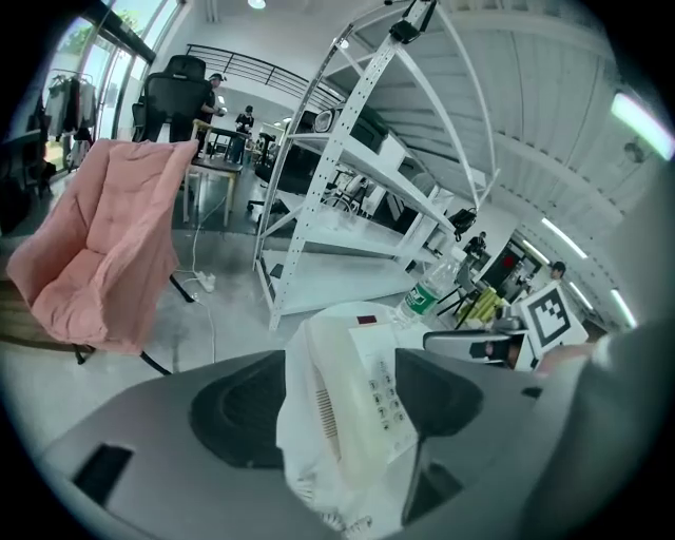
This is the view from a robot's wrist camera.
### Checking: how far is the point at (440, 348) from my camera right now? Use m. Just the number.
0.195

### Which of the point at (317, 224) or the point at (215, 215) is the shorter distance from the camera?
point at (317, 224)

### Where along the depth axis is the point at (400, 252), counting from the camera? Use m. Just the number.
1.182

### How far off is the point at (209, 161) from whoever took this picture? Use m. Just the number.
0.808

